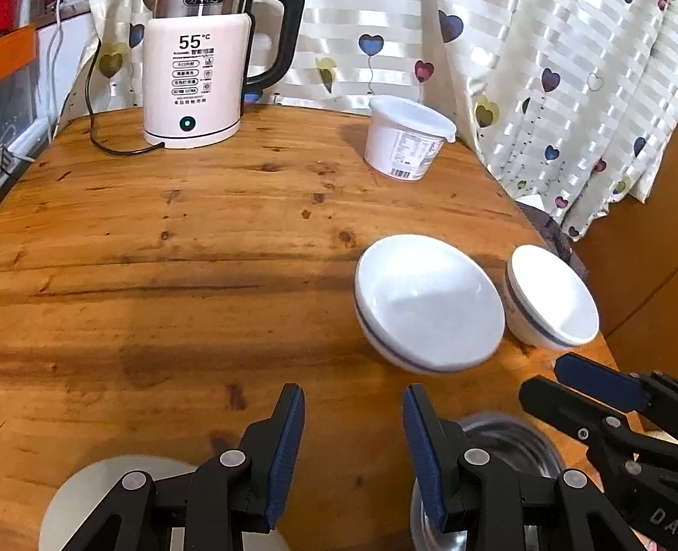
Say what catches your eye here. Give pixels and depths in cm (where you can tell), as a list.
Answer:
- larger bowl [429,302]
- white electric kettle [200,78]: 32.7 cm
- smaller bowl [552,297]: 29.8 cm
- white lidded tub [407,138]: 38.1 cm
- round wooden table [134,280]: 24.2 cm

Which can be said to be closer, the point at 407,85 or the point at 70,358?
the point at 70,358

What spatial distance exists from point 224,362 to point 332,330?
85mm

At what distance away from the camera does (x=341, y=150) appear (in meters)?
0.46

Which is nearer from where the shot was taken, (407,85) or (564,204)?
(407,85)

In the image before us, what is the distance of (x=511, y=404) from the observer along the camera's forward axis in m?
0.24

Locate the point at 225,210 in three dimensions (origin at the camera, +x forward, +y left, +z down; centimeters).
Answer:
(32.0, 11.3, -6.6)

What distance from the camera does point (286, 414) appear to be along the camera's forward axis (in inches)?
3.77

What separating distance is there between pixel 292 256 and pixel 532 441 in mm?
248

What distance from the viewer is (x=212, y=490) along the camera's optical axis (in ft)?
0.20

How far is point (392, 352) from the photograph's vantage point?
197mm

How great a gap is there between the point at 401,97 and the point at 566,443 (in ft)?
2.14

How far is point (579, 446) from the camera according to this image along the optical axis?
0.23m

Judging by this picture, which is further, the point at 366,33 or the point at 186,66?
the point at 366,33

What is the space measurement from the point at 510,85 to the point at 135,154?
68.5 centimetres

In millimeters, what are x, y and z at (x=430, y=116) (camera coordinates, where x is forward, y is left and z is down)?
(408, -121, -219)

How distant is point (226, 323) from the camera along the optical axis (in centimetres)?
23.8

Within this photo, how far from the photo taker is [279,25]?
38.3cm
